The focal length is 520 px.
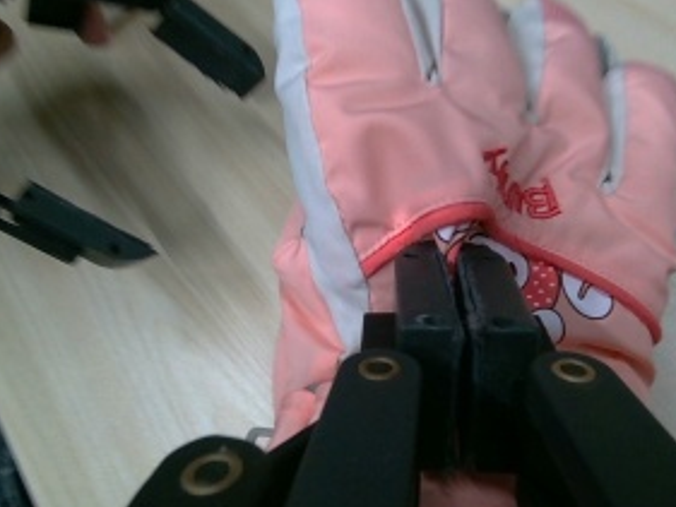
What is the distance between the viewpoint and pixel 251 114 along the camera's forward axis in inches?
8.77

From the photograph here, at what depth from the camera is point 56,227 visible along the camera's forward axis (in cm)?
15.4

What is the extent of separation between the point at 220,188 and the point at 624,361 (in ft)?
0.53

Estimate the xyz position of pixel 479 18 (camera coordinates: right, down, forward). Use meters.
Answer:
(0.034, -0.056, 0.120)

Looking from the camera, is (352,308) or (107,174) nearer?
(352,308)

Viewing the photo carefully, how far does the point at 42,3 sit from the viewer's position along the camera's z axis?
0.574ft

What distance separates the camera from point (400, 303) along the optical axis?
3.19 inches

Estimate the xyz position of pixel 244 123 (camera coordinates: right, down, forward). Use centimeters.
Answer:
(-3.8, -5.4, 22.2)

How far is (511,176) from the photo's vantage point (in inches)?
4.46

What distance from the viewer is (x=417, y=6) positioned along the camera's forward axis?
0.397 ft

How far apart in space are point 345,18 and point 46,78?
21.6cm

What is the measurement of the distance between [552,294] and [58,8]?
17.6 centimetres

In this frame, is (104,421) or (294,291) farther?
(104,421)

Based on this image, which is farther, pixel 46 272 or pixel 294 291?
pixel 46 272

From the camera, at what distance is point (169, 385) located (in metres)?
0.19

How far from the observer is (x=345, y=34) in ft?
0.37

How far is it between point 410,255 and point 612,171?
59 mm

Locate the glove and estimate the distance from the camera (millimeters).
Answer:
(463, 174), 102 millimeters
